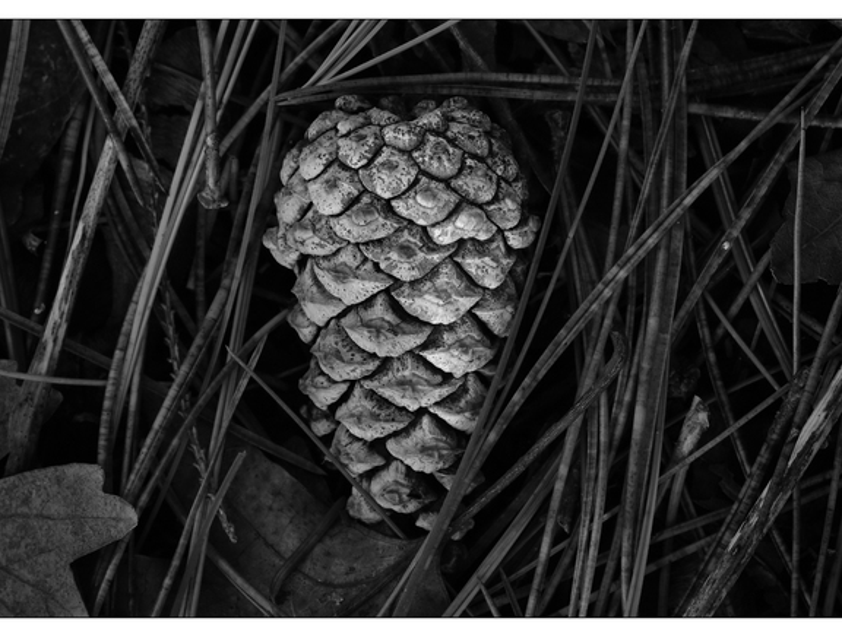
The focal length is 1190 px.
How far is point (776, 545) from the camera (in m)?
0.273
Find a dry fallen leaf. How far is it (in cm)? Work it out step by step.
Position in the image: (325, 567)
Edge pixels: (176, 482), (439, 611)
Apparent size = √((439 − 176)² + (611 − 482)²) = 293 px
Actual size ≈ 6.8 cm
Distance from the camera = focal length × actual size ÷ apparent size = 1190 × 6.8 ÷ 293 = 27.6 cm
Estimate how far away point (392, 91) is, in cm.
26.7
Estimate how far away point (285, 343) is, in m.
0.286
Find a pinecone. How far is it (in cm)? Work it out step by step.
Position in the image: (401, 284)
Edge pixels: (398, 102), (398, 511)
Apparent size = 511 − 102 = 409 px
Actual size ≈ 8.8 cm
Distance from the camera = focal length × actual size ÷ apparent size = 1190 × 8.8 ÷ 409 = 25.6 cm
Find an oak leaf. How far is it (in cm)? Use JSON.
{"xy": [31, 539], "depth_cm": 26.3}
